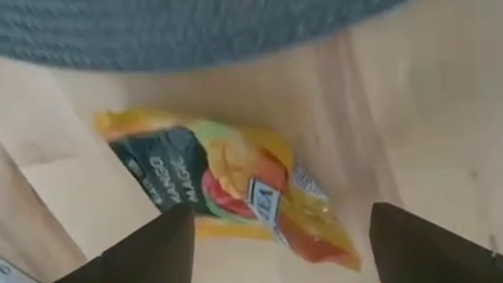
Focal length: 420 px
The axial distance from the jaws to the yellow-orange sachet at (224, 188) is 0.016 meters.
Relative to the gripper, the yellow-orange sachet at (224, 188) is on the left.
